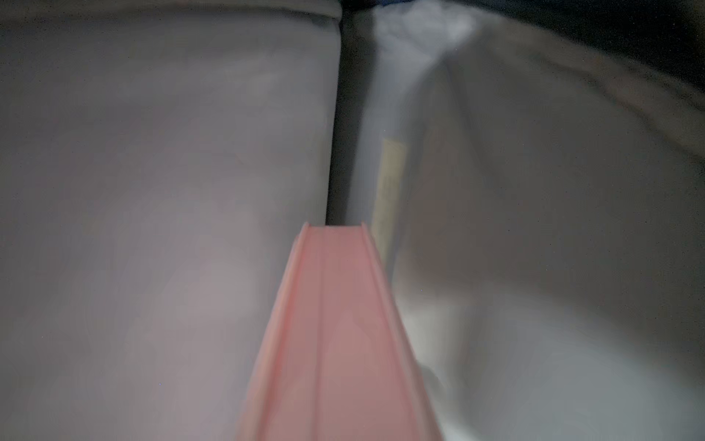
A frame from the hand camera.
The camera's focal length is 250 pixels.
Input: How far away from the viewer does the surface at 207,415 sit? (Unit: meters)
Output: Roughly 0.064m
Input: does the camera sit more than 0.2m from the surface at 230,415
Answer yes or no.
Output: No
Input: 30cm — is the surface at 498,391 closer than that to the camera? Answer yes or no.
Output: Yes
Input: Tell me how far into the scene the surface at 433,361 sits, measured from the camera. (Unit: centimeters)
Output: Roughly 17.3cm
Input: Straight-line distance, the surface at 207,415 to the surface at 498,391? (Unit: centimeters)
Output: Roughly 17.5cm
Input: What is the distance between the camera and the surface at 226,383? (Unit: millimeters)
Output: Roughly 73mm
